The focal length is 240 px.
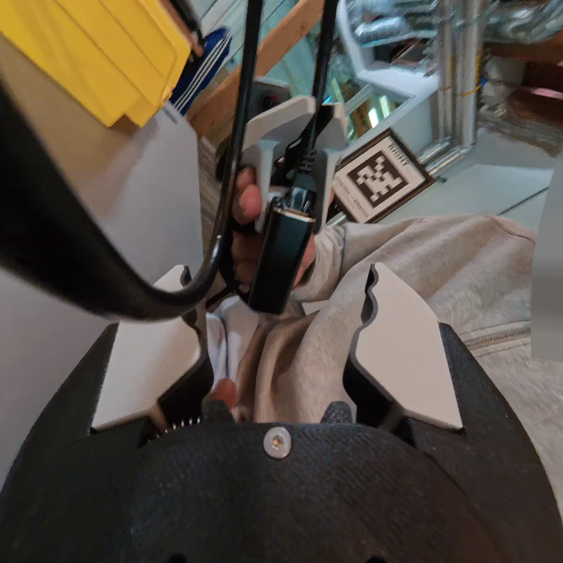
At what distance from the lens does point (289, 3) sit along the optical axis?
12.877ft

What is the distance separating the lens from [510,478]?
1.89 inches

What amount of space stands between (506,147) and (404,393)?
361.9cm

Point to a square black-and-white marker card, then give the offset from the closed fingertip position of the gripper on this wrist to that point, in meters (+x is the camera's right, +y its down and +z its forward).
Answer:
(381, 176), offset (0.335, -0.341, 0.648)

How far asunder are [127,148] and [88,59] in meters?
0.07

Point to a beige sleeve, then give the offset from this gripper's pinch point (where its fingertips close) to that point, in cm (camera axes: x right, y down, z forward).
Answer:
[411,259], offset (16.8, -1.9, 15.8)

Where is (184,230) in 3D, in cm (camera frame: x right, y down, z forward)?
(-10.4, -5.5, 25.4)

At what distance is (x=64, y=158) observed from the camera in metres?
0.17

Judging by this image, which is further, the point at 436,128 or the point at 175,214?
the point at 436,128

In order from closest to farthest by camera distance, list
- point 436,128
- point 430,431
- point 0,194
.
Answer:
point 0,194 < point 430,431 < point 436,128

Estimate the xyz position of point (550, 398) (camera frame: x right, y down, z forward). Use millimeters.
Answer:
(217, 94, 191)

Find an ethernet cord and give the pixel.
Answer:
[320, 76]

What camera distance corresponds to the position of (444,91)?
2.30 m

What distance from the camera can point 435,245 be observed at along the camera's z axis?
30.1 centimetres

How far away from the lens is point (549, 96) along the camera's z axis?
6.875 feet

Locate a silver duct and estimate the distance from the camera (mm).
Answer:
(456, 91), 2193 mm

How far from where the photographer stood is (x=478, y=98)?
2.18 metres

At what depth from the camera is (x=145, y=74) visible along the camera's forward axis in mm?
210

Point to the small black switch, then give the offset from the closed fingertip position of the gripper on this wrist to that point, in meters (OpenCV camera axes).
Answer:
(280, 259), offset (0.001, -0.001, -0.030)

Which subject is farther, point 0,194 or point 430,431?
point 430,431

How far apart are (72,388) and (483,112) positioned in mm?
3836

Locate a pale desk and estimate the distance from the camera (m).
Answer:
(146, 188), 0.237 m

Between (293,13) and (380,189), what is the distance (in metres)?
2.35
